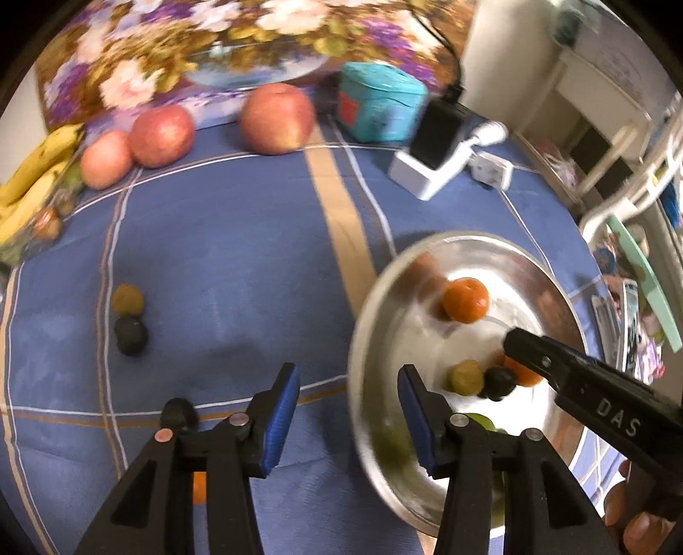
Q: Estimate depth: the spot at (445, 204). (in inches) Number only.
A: 9.5
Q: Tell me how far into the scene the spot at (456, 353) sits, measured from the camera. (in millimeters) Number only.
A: 181
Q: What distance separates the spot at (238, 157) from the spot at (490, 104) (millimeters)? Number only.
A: 499
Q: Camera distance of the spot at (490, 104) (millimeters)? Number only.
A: 361
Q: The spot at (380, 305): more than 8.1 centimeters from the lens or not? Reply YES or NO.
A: YES
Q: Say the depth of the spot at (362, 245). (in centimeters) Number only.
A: 19.4
